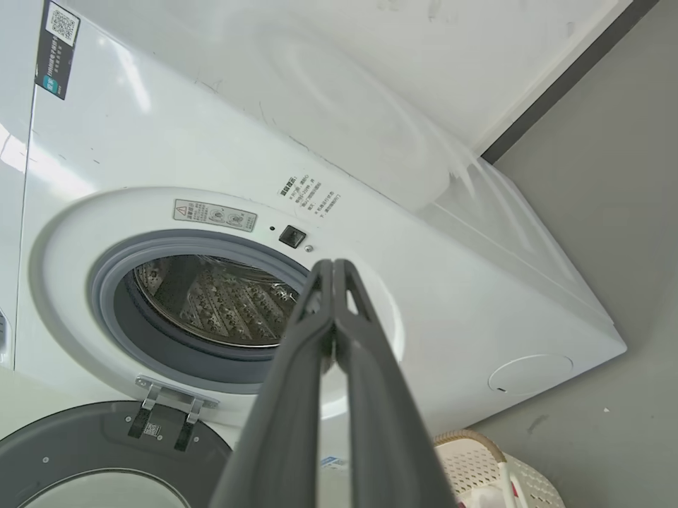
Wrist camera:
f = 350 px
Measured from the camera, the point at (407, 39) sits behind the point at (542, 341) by 30.6 centimeters.
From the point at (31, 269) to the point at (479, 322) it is 53.3 centimeters.
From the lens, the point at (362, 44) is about 76.1 centimeters away.
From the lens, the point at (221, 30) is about 35.3 centimeters away.
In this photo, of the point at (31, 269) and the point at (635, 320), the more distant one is the point at (635, 320).
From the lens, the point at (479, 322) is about 42.0 centimeters away.
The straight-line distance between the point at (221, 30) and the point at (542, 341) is 52.0 centimeters.
